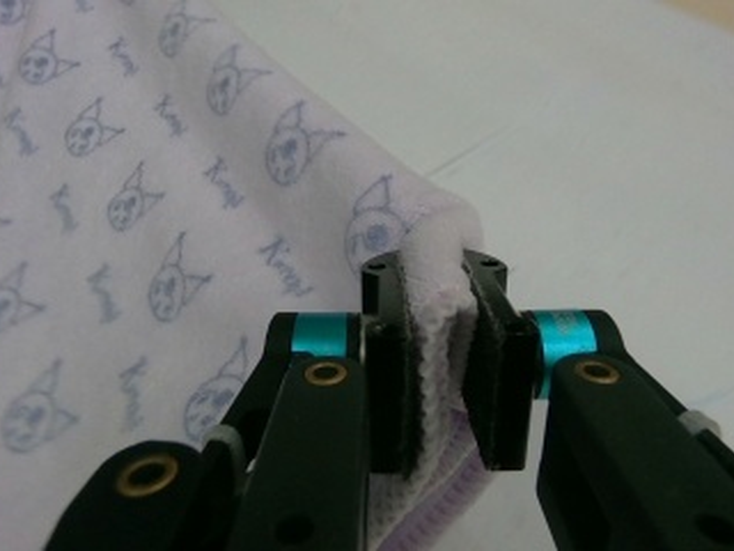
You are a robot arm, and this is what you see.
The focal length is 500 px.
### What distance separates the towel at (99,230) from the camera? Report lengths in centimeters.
21

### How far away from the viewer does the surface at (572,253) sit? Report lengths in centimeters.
19

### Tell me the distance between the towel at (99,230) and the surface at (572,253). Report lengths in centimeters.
19

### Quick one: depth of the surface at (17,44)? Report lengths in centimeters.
26

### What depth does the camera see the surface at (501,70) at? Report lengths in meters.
0.25

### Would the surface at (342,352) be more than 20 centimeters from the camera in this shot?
no

